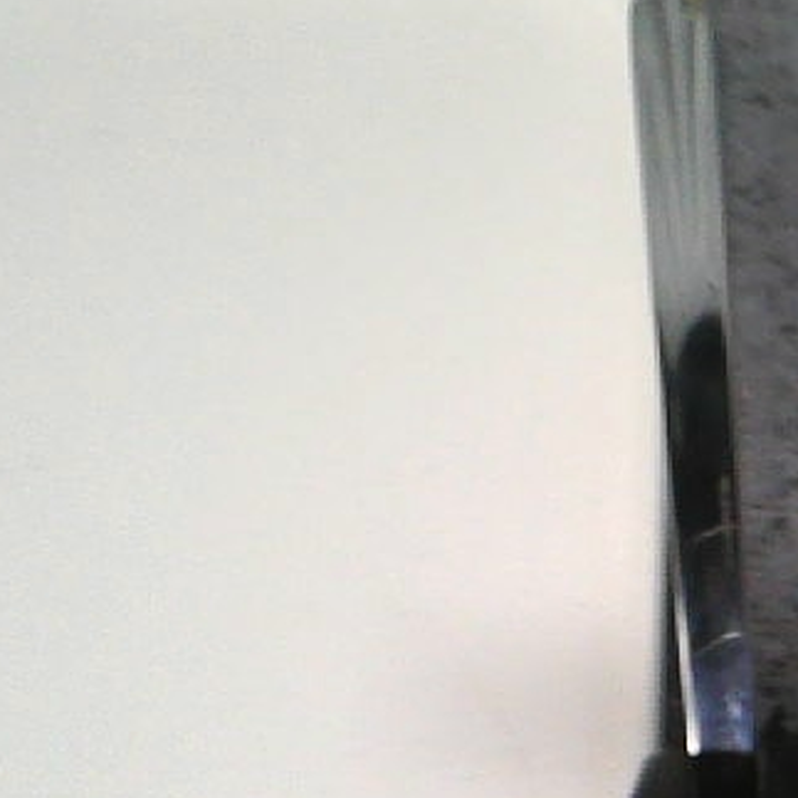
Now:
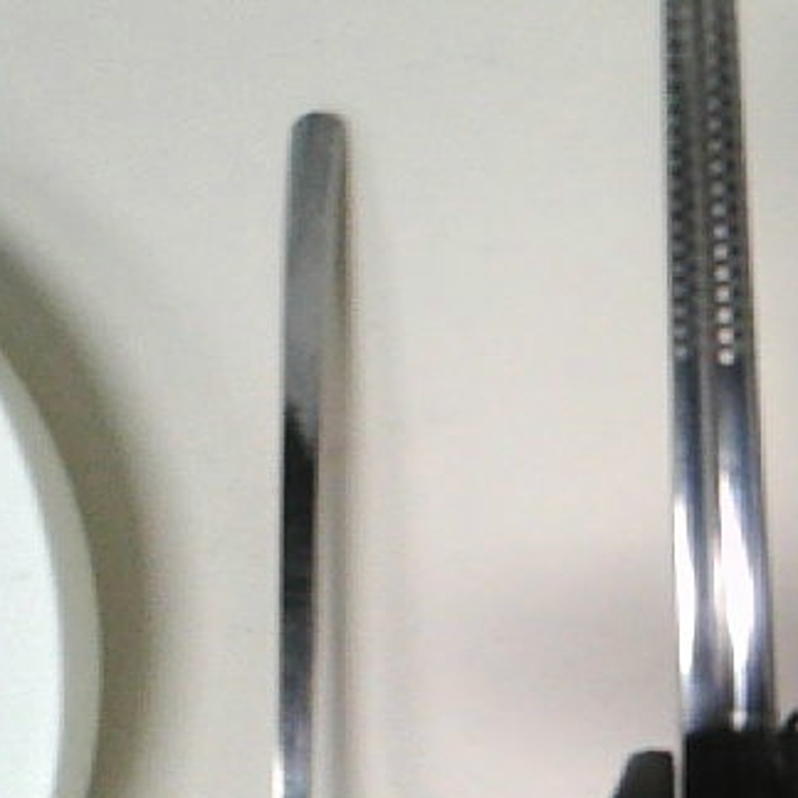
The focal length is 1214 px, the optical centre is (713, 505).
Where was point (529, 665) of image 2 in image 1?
[119, 700]
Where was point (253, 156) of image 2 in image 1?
out of view
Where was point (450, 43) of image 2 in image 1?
[90, 124]
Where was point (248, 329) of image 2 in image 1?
out of view
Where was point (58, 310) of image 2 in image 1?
out of view
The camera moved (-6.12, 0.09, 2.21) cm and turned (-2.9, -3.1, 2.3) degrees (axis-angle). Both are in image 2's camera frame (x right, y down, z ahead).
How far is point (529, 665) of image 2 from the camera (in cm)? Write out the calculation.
Same point in image 1: (119, 700)
Lens distortion: small
Without the rotation = (119, 700) rotated by (2.9, 3.1, -2.3) degrees = (209, 655)
Shift in x = 209 − 529 = -320 px
Pixels from centre = 209 − 713 = -504 px
Depth = (focal length × move right − pixels from centre × move ahead) / shift = (1214 × (-6.12) − (-504) × 2.21) / (-320) = (-7429.68 − (-1113.84)) / (-320) = -6315.84 / (-320) = 19.7 cm
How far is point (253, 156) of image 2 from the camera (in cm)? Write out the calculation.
Same point in image 1: out of view, so can't triangulate
Depth ≈ 21.4 cm
